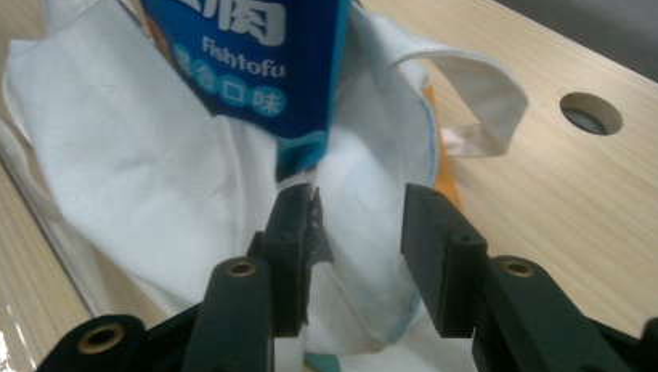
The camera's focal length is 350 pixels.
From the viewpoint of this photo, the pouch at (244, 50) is 13.2 centimetres away.
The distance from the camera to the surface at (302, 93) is 14.0 centimetres.
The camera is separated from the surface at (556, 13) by 129.5 centimetres.
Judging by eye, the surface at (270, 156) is 14.2 centimetres from the camera.
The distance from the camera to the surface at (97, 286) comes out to 19.7 centimetres.
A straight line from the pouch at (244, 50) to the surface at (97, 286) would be 16.2 centimetres long.
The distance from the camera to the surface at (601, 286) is 20.7 centimetres.
